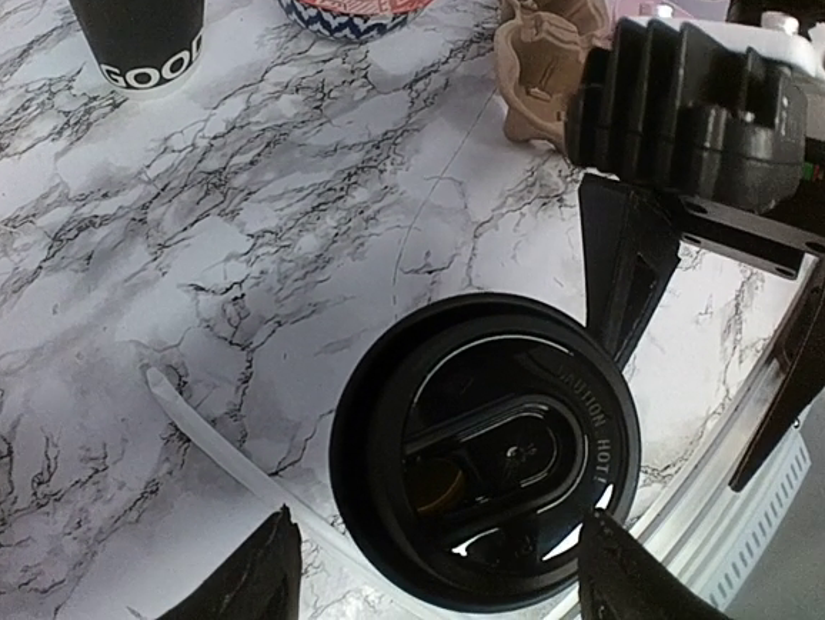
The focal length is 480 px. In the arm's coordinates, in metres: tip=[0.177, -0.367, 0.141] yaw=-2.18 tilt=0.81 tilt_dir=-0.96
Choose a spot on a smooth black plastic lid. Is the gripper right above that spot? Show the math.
Smooth black plastic lid: at (487, 419)
Where the gripper would land: (427, 531)
Offset right in the image ≈ 0.015 m
Offset up in the image ≈ 0.025 m
Image right, in the arm's axes = (cos(yaw), sin(yaw)) = (cos(-2.18), sin(-2.18)) = (-0.572, -0.820)
Image up, in the arm's axes = (-sin(yaw), cos(yaw)) = (0.820, -0.572)
Move = offset right × image right + offset up × image up = 0.015 × (-0.572, -0.820) + 0.025 × (0.820, -0.572) = (0.012, -0.027) m
Goal = tip + move = (0.177, -0.367) + (0.012, -0.027) = (0.189, -0.394) m
Distance to move = √(0.012² + (-0.027)²) = 0.030 m
Lined up (within 0.02 m)? 0.030 ≥ 0.02, so no
